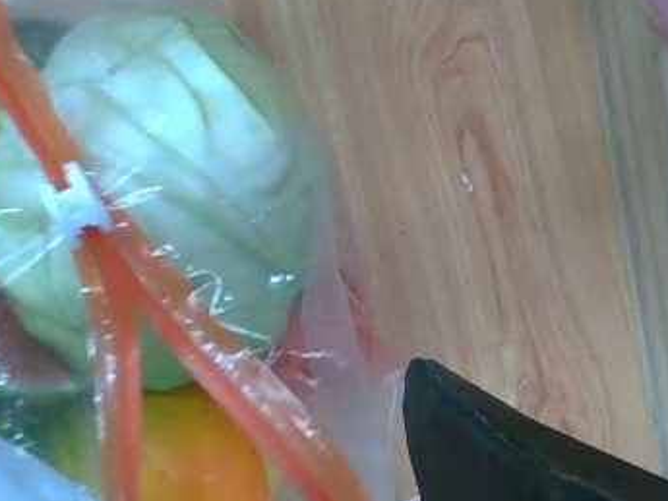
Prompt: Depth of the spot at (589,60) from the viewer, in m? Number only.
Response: 0.398

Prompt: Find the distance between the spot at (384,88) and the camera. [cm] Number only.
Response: 38.0

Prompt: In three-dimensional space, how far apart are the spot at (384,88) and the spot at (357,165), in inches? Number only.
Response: 1.6

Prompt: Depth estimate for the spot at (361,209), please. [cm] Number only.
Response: 37.4

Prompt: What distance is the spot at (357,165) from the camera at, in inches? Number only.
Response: 14.8

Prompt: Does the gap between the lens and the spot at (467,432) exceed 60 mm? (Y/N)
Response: Y

